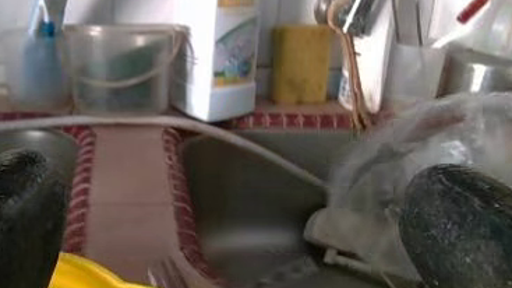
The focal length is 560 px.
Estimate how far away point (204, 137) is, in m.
0.586
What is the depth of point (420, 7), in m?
0.669
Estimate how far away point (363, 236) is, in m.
0.559
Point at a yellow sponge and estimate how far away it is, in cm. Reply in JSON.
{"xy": [302, 46], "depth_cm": 63.9}
